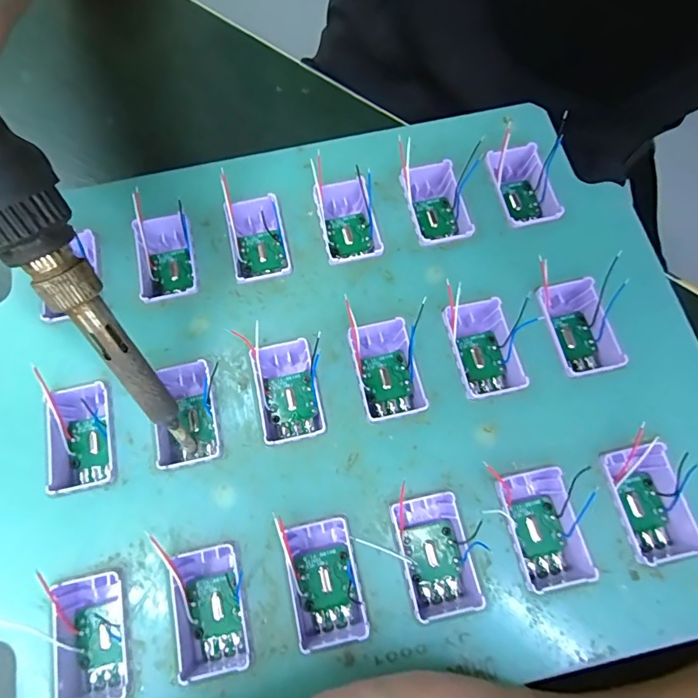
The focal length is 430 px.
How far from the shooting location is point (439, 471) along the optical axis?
0.413 feet

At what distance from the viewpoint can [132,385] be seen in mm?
115

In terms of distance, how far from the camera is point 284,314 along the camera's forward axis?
0.142m

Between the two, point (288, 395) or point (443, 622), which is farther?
point (288, 395)

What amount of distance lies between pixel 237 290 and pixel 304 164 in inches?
2.14

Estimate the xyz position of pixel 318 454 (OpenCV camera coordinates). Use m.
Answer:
(-0.009, 0.032, 0.128)

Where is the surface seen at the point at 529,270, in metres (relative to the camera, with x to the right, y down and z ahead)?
(0.061, -0.026, 0.147)

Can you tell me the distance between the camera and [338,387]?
13.5cm

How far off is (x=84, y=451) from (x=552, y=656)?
14.7 centimetres

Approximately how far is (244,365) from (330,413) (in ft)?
0.103

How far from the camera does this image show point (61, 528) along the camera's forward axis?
0.121 m

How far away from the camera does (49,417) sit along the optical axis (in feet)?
0.428

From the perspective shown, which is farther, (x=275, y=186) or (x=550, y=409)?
(x=275, y=186)

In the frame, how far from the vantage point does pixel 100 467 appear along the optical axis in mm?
134

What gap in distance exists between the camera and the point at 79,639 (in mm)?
119

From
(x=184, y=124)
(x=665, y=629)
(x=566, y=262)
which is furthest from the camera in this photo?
(x=184, y=124)

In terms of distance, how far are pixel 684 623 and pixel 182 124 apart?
0.263m

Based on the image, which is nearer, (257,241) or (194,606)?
(194,606)

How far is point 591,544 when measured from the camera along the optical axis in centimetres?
12.0

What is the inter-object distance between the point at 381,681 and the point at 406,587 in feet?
0.076

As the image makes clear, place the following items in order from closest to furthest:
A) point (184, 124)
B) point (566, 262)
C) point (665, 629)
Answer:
point (665, 629)
point (566, 262)
point (184, 124)

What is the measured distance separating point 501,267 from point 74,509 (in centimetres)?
15.3

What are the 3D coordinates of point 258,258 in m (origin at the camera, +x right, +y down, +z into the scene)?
(-0.033, -0.033, 0.156)
